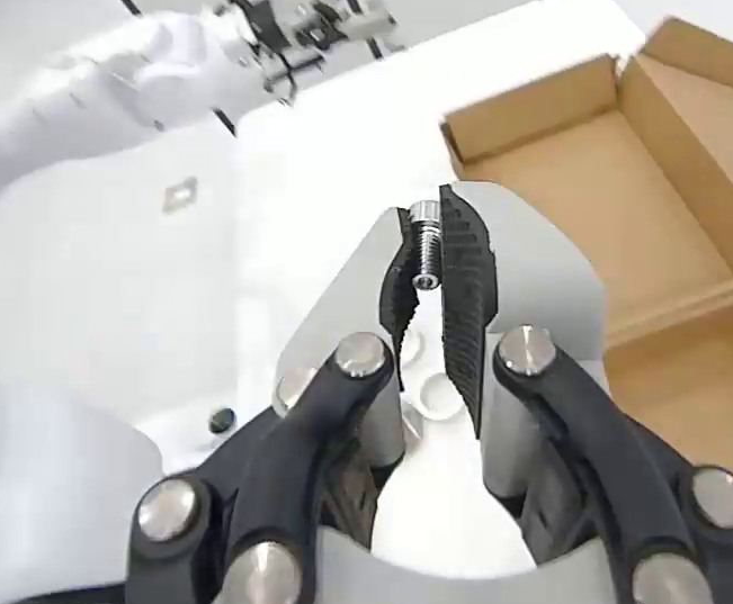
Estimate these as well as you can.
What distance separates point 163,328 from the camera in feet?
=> 5.2 ft.
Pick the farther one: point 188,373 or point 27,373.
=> Point 27,373.
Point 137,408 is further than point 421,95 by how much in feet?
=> 2.6 ft.
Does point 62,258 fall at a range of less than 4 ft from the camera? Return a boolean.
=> False
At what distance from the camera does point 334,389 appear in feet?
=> 0.3 ft.
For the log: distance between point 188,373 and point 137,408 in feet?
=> 0.5 ft.
